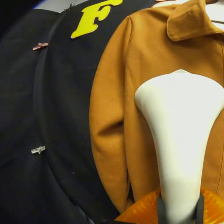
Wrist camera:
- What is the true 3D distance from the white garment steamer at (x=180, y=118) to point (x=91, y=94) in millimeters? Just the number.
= 142
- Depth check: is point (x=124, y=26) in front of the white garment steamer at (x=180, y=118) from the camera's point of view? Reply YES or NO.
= NO
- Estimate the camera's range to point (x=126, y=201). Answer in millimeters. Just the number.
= 221
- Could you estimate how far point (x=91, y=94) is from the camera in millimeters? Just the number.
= 212
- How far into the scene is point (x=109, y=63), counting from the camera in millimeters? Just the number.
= 199
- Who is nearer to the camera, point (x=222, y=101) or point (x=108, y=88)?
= point (x=222, y=101)
